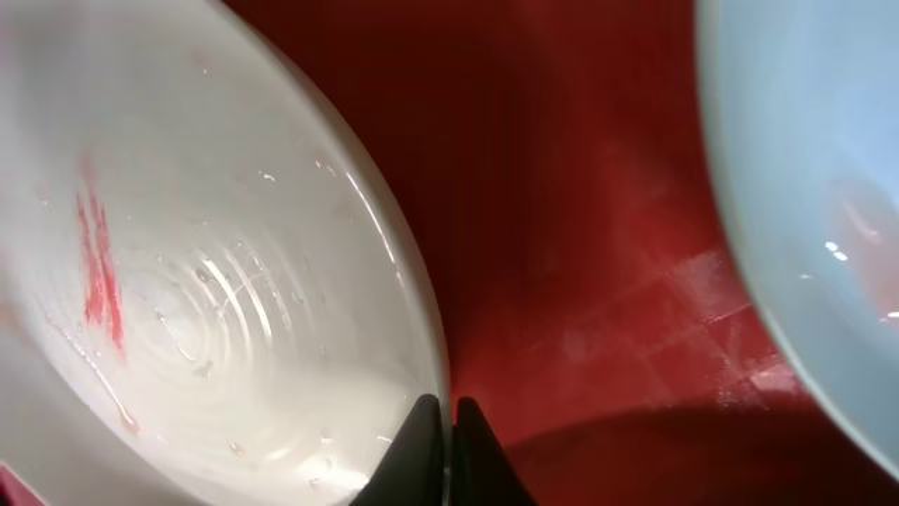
[INFO] the pale bluish plate near (x=806, y=211) from fingertips, gripper axes: Right: 5.6 cm / up: 4.8 cm / back: 0.6 cm
